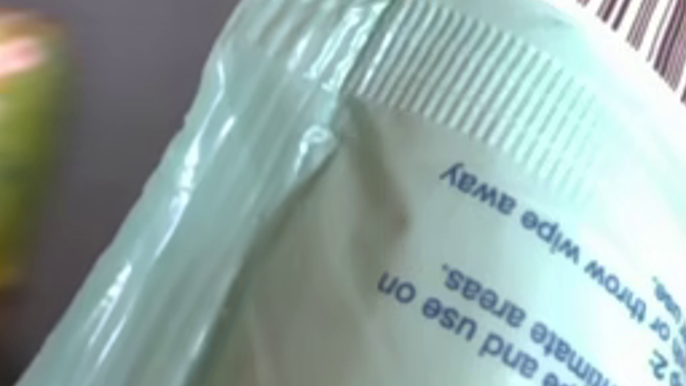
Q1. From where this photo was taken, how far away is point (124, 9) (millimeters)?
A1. Point (124, 9) sits about 422 mm away.

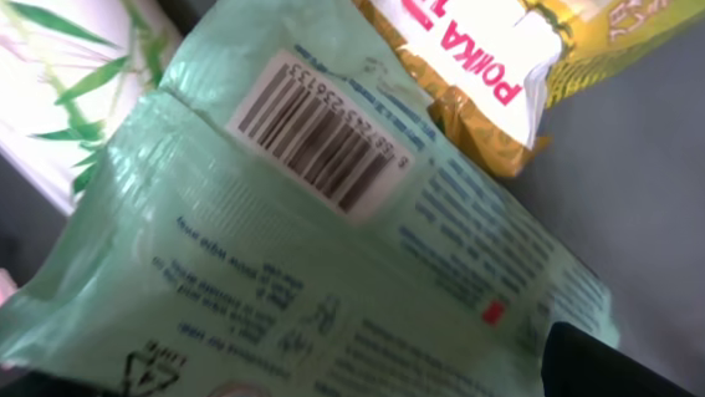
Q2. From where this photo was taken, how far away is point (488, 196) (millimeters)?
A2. Point (488, 196) sits about 79 mm away.

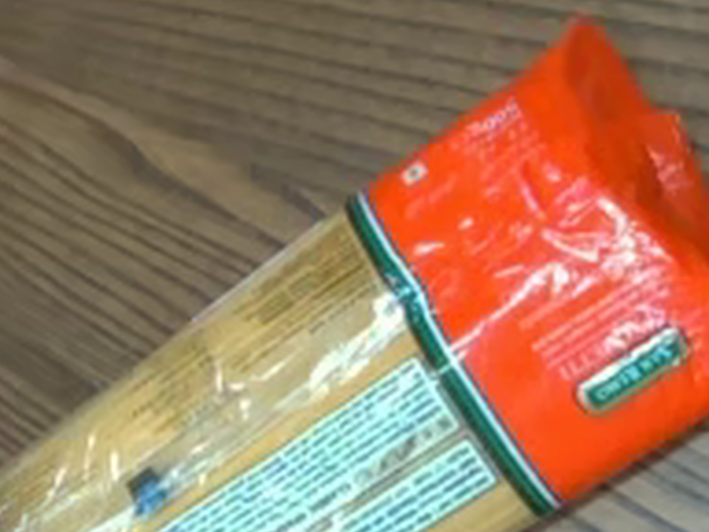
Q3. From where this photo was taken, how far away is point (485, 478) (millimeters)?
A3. Point (485, 478) sits about 252 mm away.

